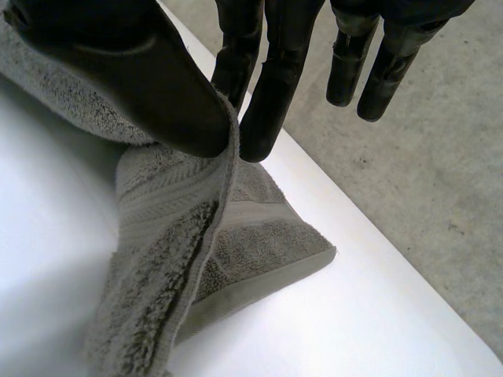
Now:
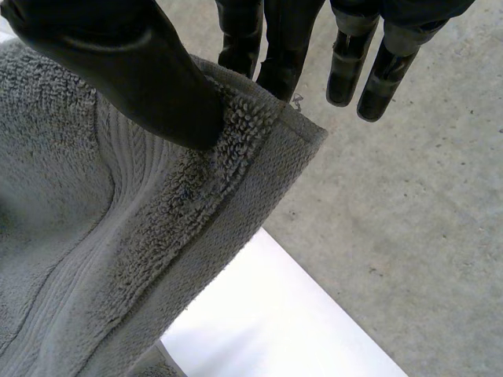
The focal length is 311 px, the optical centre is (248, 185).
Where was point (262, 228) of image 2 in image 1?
[326, 176]
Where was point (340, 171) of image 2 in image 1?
[428, 116]
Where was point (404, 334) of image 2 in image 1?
[480, 296]
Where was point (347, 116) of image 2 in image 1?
[446, 51]
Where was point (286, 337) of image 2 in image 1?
[370, 288]
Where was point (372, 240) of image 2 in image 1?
[456, 195]
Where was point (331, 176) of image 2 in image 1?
[415, 121]
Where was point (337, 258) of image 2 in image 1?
[411, 211]
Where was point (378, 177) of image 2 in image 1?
[475, 125]
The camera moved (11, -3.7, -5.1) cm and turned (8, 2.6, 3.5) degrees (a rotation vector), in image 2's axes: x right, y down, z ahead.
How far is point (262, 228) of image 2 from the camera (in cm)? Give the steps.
Match in image 1: (326, 176)
Lens distortion: small
Corrected for the turn = (326, 176) rotated by (-8, -2.6, -3.5) degrees = (312, 215)
Disparity in x = 312 - 262 = 50 px
Pixels from centre = 312 - 248 = 64 px
Depth = (focal length * move right - pixels from centre * move ahead) / disparity = (311 * 11 - 64 * (-5.1)) / 50 = (3421 - (-326.4)) / 50 = 3747.4 / 50 = 74.9 cm
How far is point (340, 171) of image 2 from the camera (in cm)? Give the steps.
Match in image 1: (428, 116)
Lens distortion: small
Corrected for the turn = (428, 116) rotated by (-8, -2.6, -3.5) degrees = (403, 152)
Disparity in x = 403 - 340 = 63 px
Pixels from centre = 403 - 248 = 155 px
Depth = (focal length * move right - pixels from centre * move ahead) / disparity = (311 * 11 - 155 * (-5.1)) / 63 = (3421 - (-790.5)) / 63 = 4211.5 / 63 = 66.8 cm
